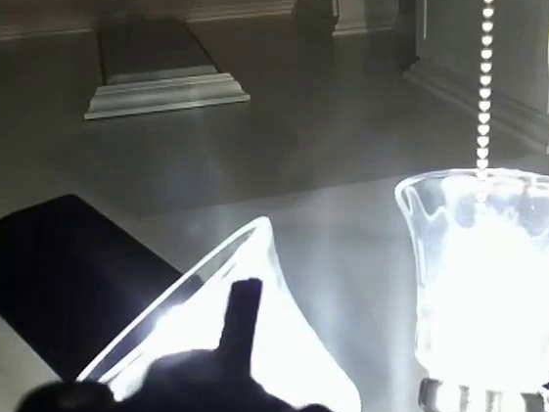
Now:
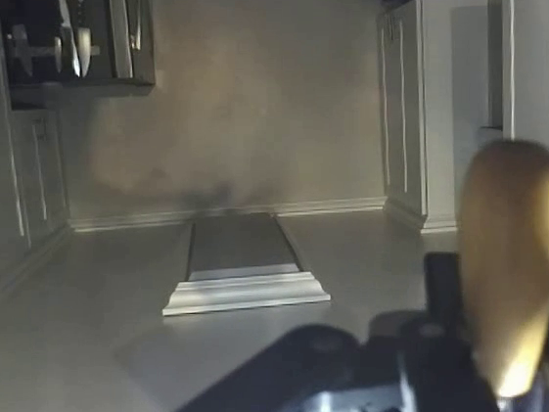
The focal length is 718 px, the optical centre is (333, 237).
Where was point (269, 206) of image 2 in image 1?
[176, 12]
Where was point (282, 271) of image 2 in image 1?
[200, 73]
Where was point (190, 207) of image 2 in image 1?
[90, 13]
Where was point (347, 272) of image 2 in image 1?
[263, 74]
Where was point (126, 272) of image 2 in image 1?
[35, 81]
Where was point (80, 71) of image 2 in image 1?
out of view
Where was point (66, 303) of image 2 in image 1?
out of view
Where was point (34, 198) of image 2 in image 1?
out of view
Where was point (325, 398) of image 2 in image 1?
moved
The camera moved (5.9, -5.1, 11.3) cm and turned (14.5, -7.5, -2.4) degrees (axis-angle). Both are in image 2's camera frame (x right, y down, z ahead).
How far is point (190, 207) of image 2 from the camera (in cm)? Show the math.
In image 1: (90, 13)
Lens distortion: small
Without the rotation = (90, 13) rotated by (-14.5, 7.5, 2.4) degrees = (205, 199)
Shift in x = 205 − 190 = 15 px
Pixels from centre = 205 − 333 = -128 px
Depth = (focal length × move right − pixels from centre × move ahead) ÷ shift = (718 × 5.9 − (-128) × 11.3) ÷ 15 = (4236.2 − (-1446.4)) ÷ 15 = 5682.6 ÷ 15 = 378.8 cm
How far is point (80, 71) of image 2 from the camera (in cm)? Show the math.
In image 1: out of view, so can't triangulate
Depth ≈ 294.2 cm
